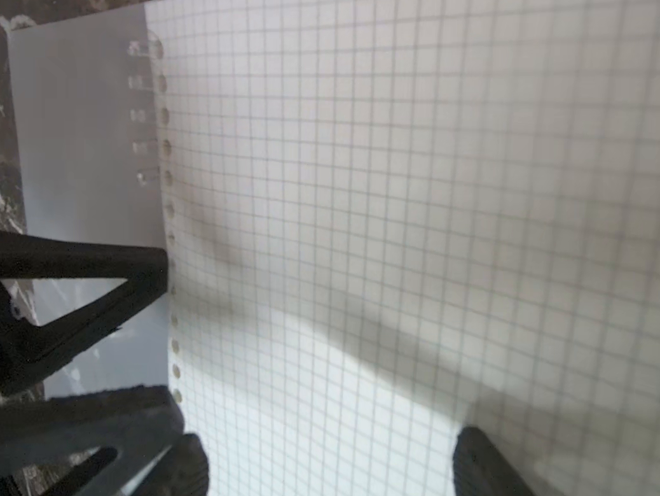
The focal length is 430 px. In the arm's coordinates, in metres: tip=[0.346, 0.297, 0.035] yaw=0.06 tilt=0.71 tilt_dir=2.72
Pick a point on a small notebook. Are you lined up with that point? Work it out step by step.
Small notebook: at (442, 174)
Spot straight below the gripper: (377, 410)
Error right in the picture ~ 0.016 m
Error up in the picture ~ 0.058 m
Picture right, in the arm's axes = (cos(yaw), sin(yaw)) = (cos(0.06), sin(0.06)) = (0.998, 0.060)
Picture up, in the arm's axes = (-sin(yaw), cos(yaw)) = (-0.060, 0.998)
Move = error right * picture right + error up * picture up = 0.016 * (0.998, 0.060) + 0.058 * (-0.060, 0.998) = (0.012, 0.059) m
New position = tip + move = (0.346, 0.297) + (0.012, 0.059) = (0.358, 0.356) m
Distance to move = sqrt(0.012**2 + 0.059**2) = 0.060 m
Lined up (within 0.02 m)? 0.060 >= 0.02, so no
